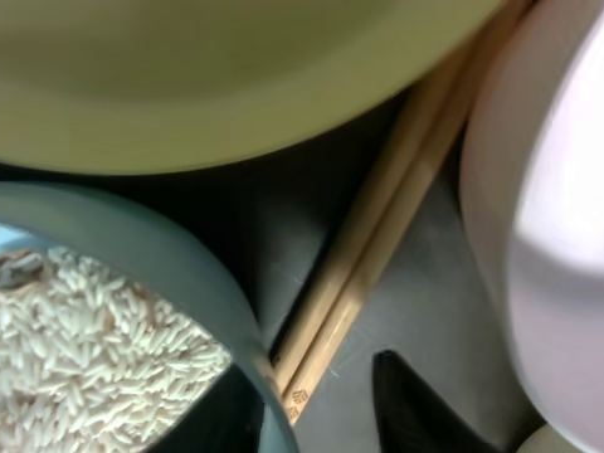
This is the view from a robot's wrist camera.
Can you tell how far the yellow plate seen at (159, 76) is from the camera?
8.5 centimetres
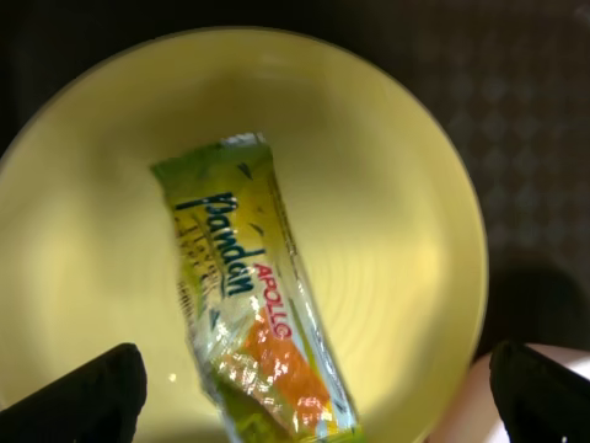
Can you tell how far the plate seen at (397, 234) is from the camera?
17.3 centimetres
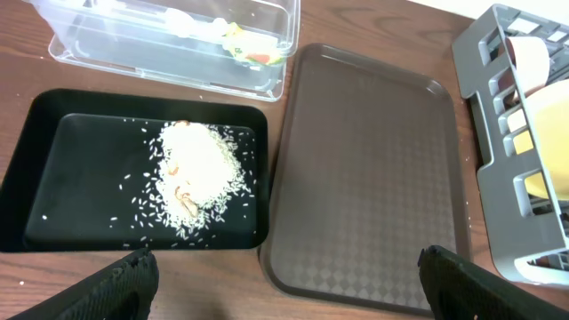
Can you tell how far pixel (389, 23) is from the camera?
59.3 centimetres
